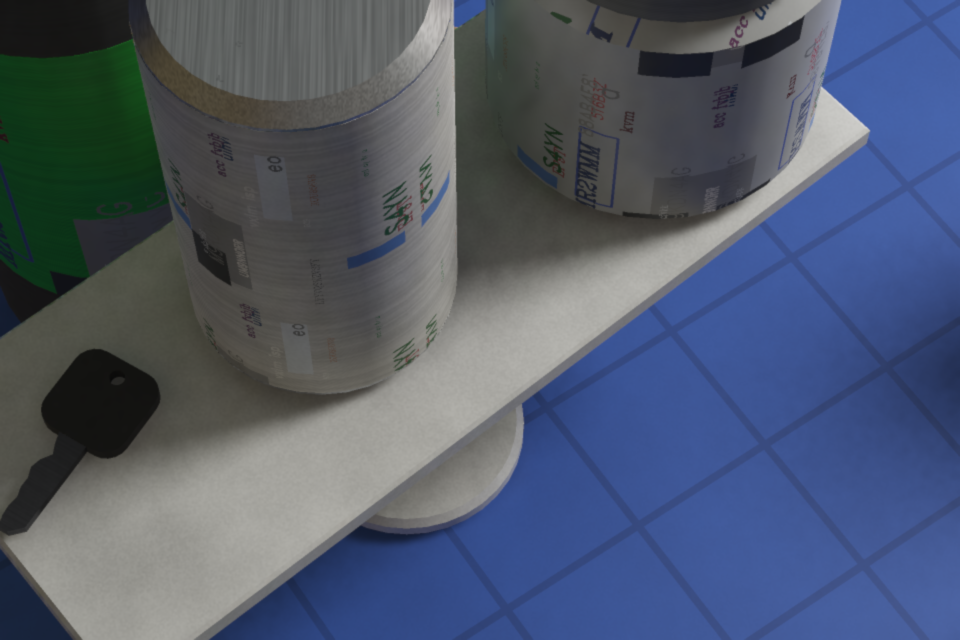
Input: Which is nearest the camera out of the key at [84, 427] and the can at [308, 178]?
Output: The key at [84, 427] and the can at [308, 178] differ in depth, and the closer of them is the can.
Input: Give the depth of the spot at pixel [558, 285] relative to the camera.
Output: The distance between the camera and the spot at pixel [558, 285] comes out to 562 mm.
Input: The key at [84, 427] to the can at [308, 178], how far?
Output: The estimated distance from the can at [308, 178] to the key at [84, 427] is 114 mm.
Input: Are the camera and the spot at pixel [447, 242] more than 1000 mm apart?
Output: No
